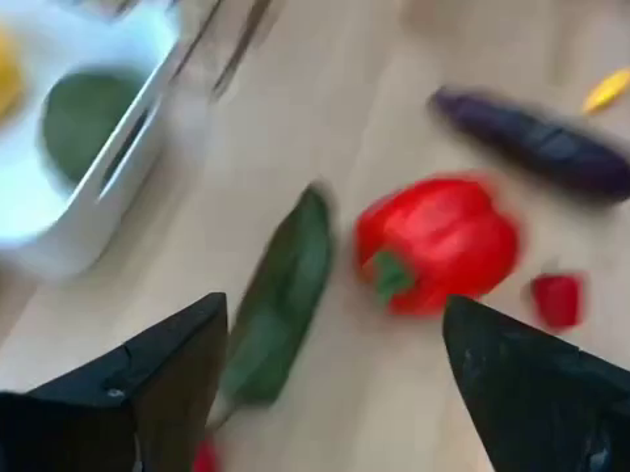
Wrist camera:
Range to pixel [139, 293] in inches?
9.1
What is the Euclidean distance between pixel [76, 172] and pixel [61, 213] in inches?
2.3
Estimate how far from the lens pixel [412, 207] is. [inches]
8.8
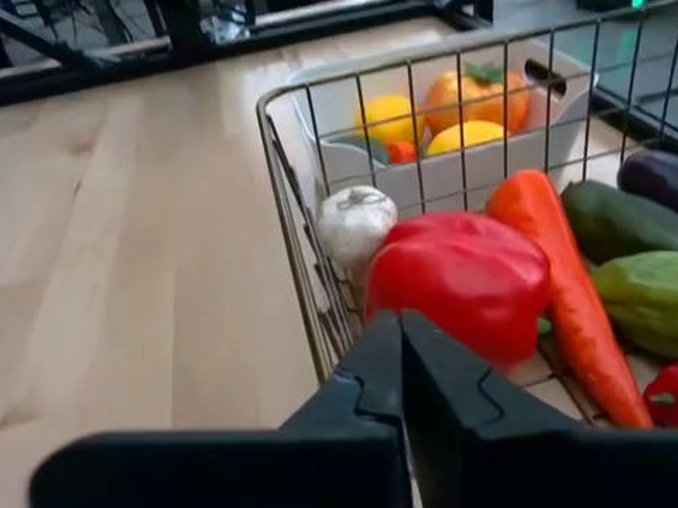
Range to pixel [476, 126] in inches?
12.6
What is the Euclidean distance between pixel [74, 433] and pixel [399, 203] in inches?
8.9
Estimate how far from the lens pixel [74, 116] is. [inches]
23.7
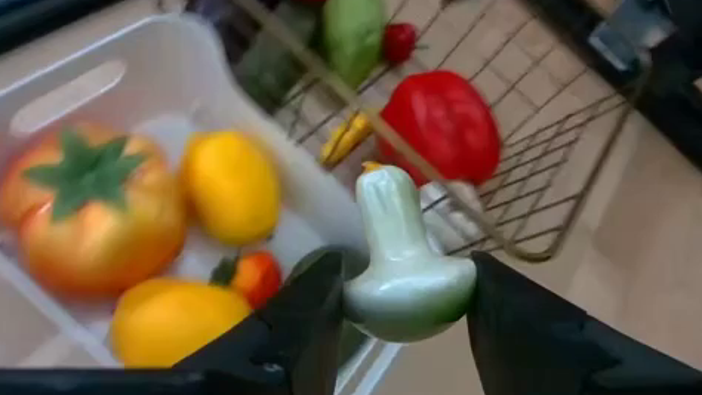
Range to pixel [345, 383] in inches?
8.7
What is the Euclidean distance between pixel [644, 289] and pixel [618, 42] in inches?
10.5
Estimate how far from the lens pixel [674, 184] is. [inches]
18.6
